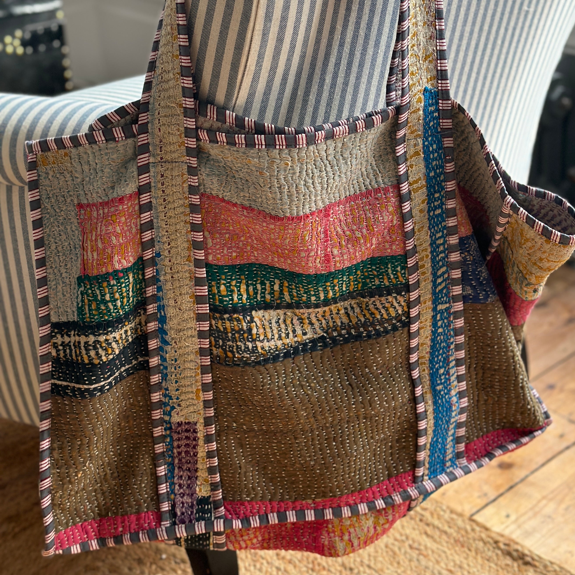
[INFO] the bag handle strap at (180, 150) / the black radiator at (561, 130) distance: 1.4 m
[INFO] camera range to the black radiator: 2.5 m
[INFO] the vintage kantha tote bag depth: 1.3 m
